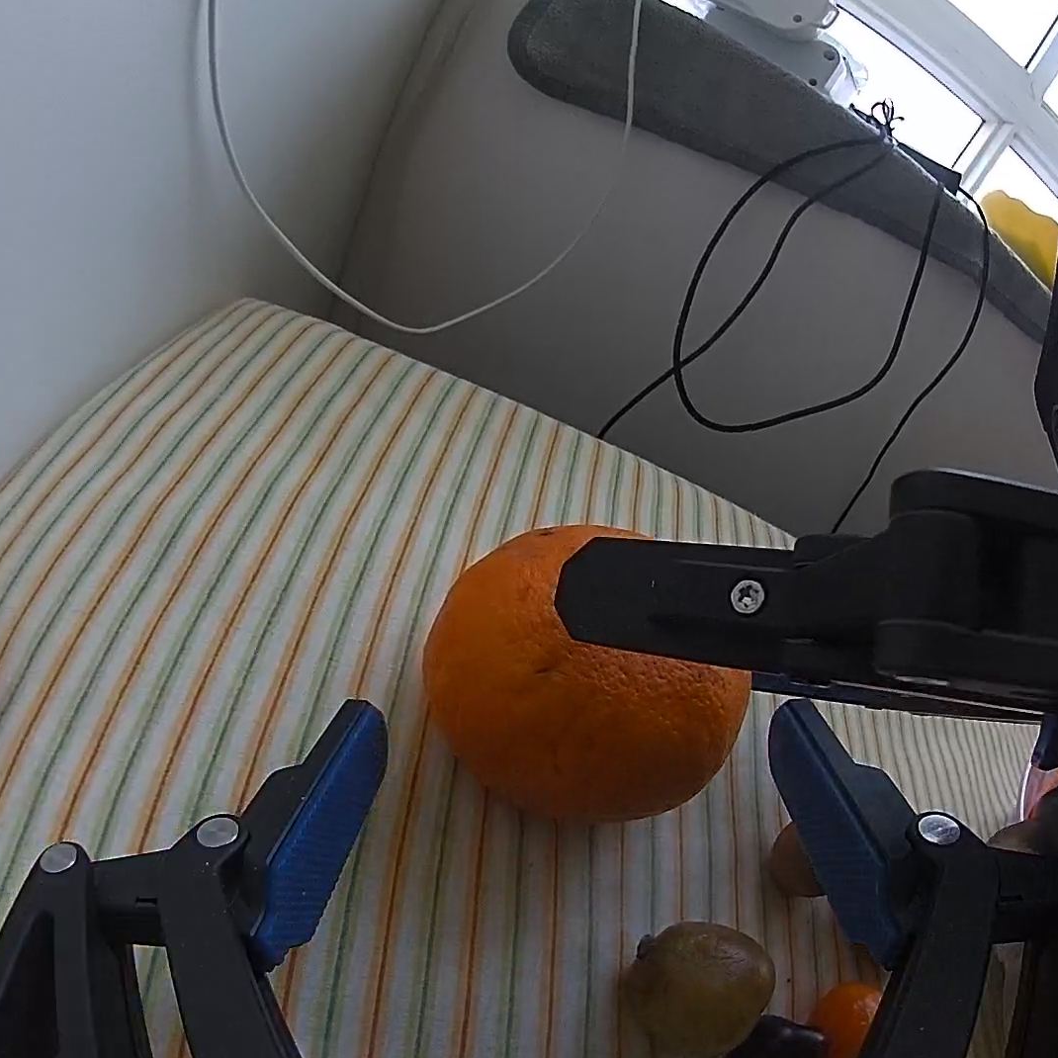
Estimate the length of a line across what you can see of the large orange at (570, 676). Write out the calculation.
Physical size ≈ 6.7 cm
Edges: (477, 562), (676, 806)
Size in pixels = √((676 - 477)² + (806 - 562)²) = 315 px
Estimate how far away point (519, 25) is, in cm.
23.7
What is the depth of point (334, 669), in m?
0.14
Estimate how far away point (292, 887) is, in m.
0.07
